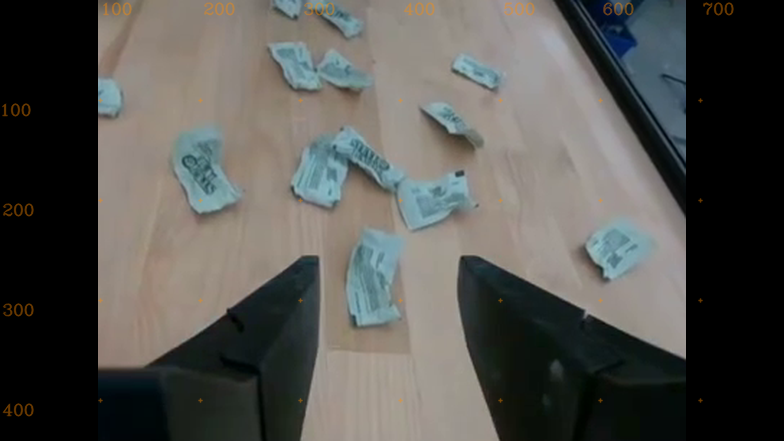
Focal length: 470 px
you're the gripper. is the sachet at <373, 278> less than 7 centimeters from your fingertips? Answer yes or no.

No

